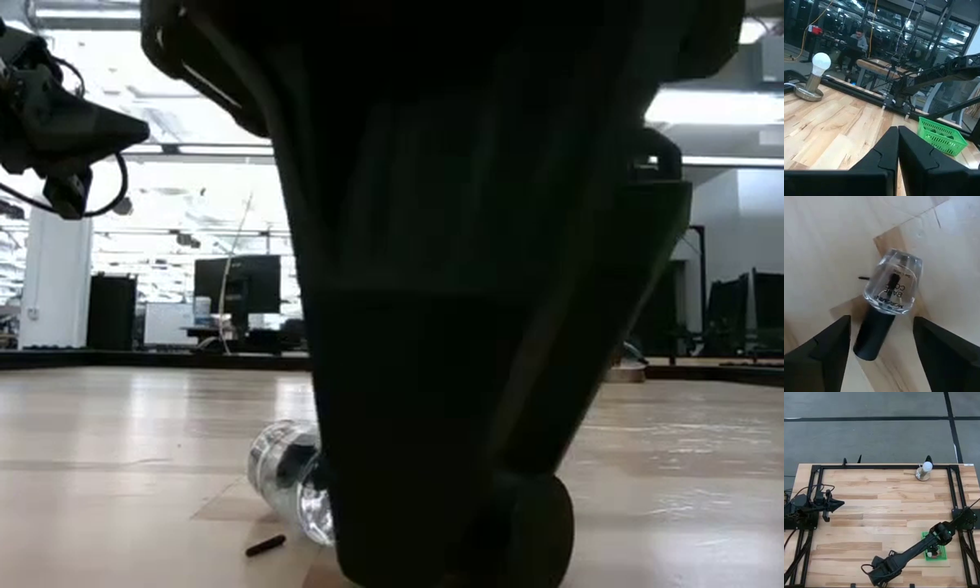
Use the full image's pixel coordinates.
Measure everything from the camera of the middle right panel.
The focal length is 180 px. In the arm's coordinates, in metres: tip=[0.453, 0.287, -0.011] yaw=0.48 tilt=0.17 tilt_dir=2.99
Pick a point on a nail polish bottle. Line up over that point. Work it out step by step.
Nail polish bottle: pixel (888, 297)
Going straight down, the gripper lands at: (883, 323)
Error right in the image ≈ 0.003 m
Error up in the image ≈ 0.021 m
Image right, in the arm's axes = (cos(yaw), sin(yaw)) = (cos(0.48), sin(0.48)) = (0.887, 0.462)
Image up, in the arm's axes = (-sin(yaw), cos(yaw)) = (-0.462, 0.887)
Move = error right × image right + error up × image up = 0.003 × (0.887, 0.462) + 0.021 × (-0.462, 0.887) = (-0.007, 0.020) m
Goal = tip + move = (0.453, 0.287) + (-0.007, 0.020) = (0.446, 0.307) m
Length of the move = √((-0.007)² + 0.020²) = 0.021 m
Lined up already (within 0.02 m)? 0.021 ≥ 0.02, so no
